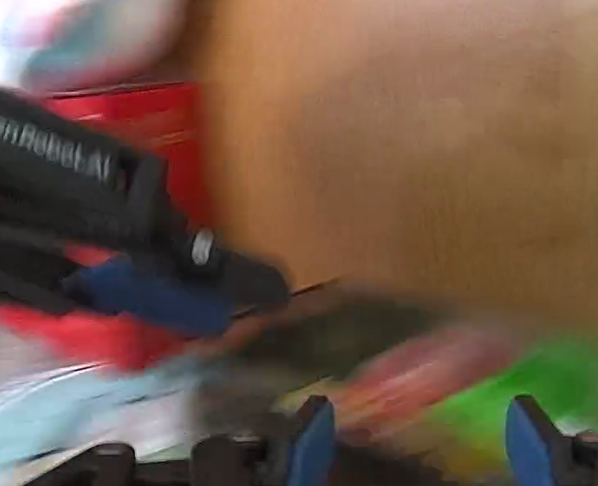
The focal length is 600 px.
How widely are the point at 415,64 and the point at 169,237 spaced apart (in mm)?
215

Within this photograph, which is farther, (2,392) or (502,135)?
(2,392)

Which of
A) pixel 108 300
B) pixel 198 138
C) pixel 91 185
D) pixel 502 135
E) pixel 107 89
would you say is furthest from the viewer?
pixel 198 138

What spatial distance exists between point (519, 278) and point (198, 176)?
0.245m

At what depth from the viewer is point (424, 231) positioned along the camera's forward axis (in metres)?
0.363

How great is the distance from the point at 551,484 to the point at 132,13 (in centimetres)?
37.6

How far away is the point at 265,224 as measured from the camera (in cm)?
43.8

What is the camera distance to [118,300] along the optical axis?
208mm

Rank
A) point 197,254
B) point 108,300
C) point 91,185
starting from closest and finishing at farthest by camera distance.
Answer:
point 91,185 < point 197,254 < point 108,300

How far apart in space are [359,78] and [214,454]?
0.298 metres

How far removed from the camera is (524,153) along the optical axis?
1.000 feet

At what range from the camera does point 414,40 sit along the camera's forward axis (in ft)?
1.057

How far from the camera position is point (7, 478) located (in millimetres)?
277

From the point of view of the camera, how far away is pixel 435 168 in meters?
0.342

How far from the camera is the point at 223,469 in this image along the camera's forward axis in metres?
0.084

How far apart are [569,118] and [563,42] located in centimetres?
4.0

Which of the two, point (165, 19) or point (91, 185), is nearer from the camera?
point (91, 185)

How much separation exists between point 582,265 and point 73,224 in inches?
10.50

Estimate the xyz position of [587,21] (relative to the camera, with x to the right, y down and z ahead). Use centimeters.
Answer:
(13.5, -11.0, 25.7)

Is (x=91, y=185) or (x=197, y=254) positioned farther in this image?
(x=197, y=254)

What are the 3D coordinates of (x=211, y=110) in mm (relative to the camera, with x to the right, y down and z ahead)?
(-66, -96, 437)

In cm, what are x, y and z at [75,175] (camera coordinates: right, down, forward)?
(-5.2, -1.6, 13.4)

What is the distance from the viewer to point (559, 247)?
0.314 meters
